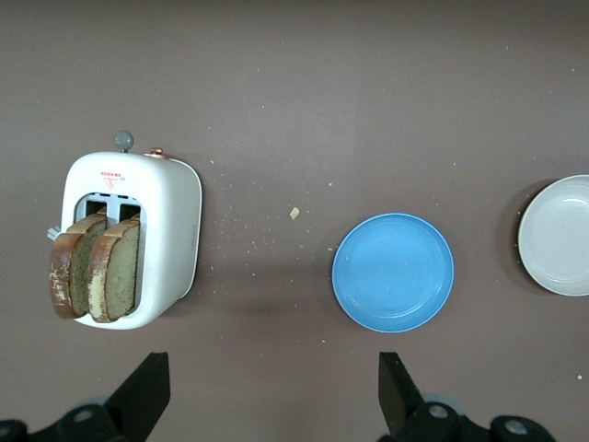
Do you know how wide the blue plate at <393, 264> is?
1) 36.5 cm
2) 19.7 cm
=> 2
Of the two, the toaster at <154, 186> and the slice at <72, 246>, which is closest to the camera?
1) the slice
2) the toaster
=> 1
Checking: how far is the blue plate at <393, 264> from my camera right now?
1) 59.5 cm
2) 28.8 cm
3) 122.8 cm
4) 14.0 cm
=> 1
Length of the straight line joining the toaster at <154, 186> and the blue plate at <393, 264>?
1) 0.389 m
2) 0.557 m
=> 1
